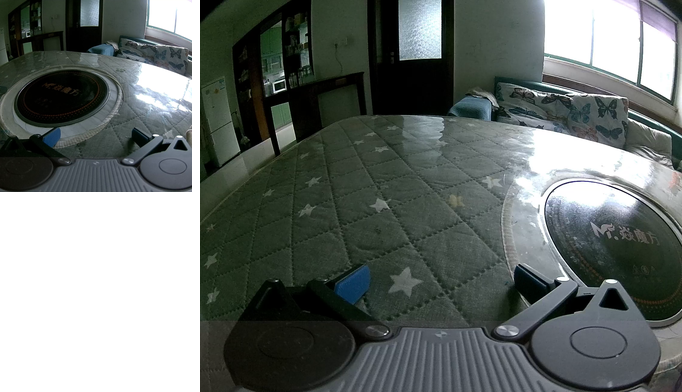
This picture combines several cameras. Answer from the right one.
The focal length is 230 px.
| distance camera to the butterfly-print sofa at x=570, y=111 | 4.4 feet |
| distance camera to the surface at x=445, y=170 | 0.9 feet |
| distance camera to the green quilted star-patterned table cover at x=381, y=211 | 0.7 feet |
